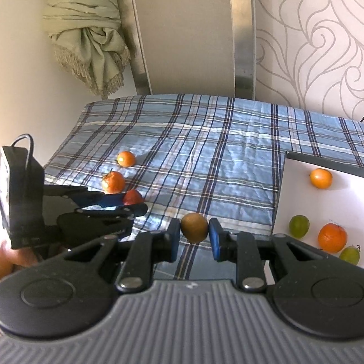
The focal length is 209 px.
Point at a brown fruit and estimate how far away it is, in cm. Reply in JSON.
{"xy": [194, 227], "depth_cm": 12.8}
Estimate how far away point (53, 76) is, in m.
0.49
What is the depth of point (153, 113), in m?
0.50
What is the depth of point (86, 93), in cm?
60.3
